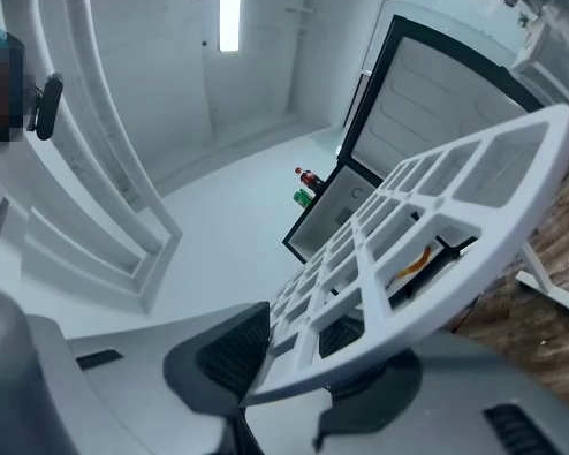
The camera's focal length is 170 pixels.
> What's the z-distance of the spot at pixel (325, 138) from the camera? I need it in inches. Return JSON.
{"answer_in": 90.8}
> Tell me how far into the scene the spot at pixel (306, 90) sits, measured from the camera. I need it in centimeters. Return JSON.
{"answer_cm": 238.4}
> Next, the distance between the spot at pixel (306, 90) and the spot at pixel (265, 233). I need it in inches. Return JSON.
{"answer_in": 101.0}
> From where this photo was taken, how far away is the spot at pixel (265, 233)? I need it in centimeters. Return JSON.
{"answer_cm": 139.1}
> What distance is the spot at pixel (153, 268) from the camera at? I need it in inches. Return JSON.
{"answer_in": 45.7}
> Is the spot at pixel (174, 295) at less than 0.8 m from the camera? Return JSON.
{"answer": false}
